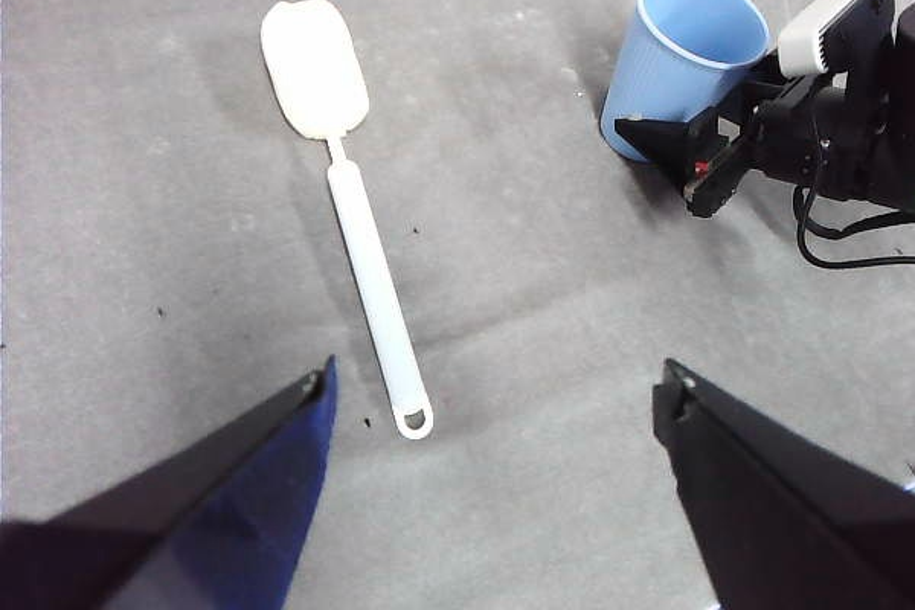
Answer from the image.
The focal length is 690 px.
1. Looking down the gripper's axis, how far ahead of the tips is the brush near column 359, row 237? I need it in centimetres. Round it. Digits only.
26
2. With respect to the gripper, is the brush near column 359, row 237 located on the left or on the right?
left
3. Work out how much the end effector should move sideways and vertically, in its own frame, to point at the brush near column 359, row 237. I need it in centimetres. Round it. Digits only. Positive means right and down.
[-8, 6]
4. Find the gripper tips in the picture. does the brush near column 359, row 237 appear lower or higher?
higher
